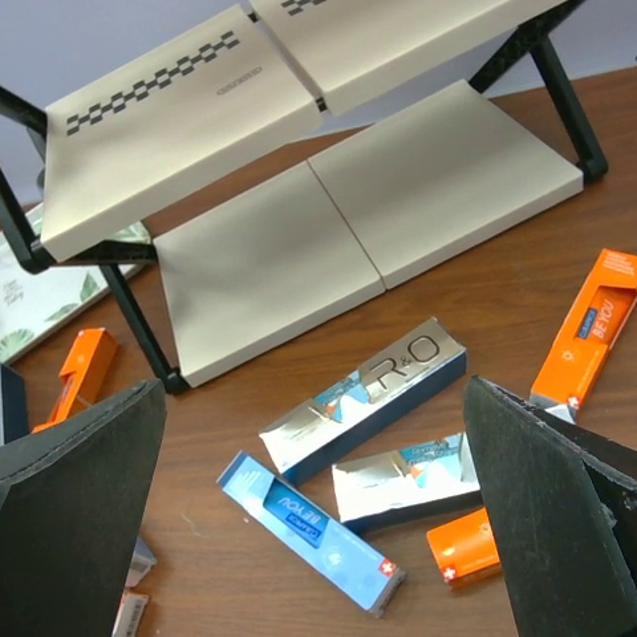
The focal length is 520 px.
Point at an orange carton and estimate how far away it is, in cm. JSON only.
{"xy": [615, 284], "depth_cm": 43.7}
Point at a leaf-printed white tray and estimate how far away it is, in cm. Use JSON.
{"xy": [24, 305], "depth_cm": 73.6}
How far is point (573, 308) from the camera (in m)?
0.435
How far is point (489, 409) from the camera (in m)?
0.129
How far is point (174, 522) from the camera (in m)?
0.480
